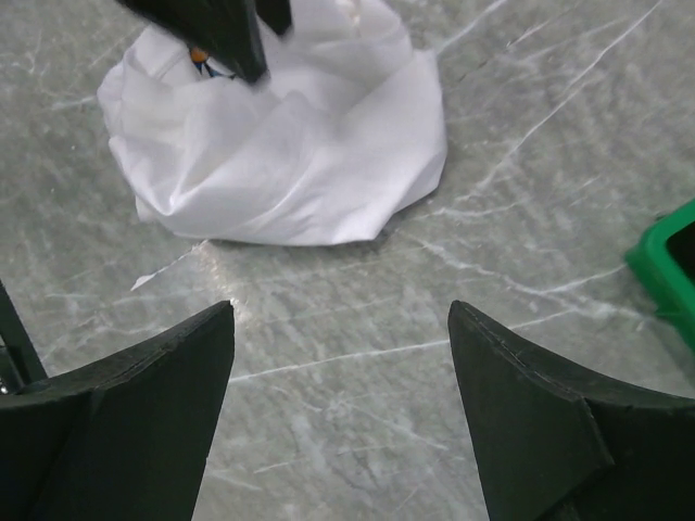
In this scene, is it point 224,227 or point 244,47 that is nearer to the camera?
point 244,47

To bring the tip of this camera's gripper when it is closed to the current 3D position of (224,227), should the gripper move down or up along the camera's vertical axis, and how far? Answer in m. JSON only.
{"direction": "up", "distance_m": 0.040}

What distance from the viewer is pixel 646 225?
0.347 meters

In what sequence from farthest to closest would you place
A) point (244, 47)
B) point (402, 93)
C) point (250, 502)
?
point (250, 502) → point (402, 93) → point (244, 47)

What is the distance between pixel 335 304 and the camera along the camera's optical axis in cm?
36.0

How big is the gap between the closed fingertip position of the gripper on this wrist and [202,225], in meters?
0.179

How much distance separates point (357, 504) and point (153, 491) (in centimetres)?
29.4

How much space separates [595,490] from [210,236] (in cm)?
29.1

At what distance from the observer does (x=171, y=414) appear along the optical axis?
0.321 feet

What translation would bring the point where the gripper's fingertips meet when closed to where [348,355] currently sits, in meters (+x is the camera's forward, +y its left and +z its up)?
(0.205, 0.001, -0.062)

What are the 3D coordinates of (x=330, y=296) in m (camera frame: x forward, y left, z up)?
(0.361, 0.021, -0.032)

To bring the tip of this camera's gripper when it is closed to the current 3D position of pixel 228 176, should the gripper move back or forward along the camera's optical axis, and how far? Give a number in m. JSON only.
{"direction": "forward", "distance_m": 0.128}

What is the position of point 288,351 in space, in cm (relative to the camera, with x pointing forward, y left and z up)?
(35.8, 5.7, -7.8)

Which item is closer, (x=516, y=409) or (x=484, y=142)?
(x=516, y=409)

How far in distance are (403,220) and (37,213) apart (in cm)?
33.8

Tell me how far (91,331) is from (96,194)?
0.408 feet

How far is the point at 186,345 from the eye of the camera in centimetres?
10.6

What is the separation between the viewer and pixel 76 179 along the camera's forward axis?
0.393 metres

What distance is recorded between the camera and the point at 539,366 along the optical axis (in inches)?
3.42

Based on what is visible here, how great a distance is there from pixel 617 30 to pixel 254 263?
0.375 meters

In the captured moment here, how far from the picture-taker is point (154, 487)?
90 mm

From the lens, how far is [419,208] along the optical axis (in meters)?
0.364

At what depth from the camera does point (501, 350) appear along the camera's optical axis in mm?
97

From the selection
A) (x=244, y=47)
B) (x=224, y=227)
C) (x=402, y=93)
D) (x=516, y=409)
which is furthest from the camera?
(x=402, y=93)

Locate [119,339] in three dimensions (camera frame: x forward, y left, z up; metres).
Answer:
(0.372, 0.207, -0.071)

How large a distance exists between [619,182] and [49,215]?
0.506 m
